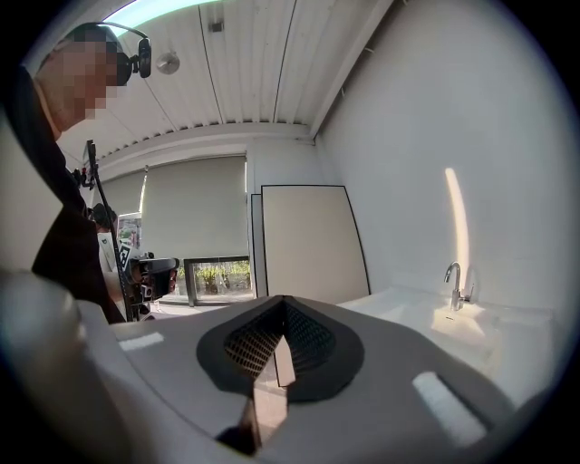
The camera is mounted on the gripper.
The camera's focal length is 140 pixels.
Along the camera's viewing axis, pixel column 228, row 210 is 180.1 centimetres out.
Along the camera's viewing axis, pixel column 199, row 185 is 175.8 centimetres out.
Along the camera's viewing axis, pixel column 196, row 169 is 176.7 centimetres out.
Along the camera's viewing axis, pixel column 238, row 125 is 165.0 centimetres out.
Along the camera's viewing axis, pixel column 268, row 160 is 178.0 centimetres out.
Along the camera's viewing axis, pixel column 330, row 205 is 133.9 centimetres out.
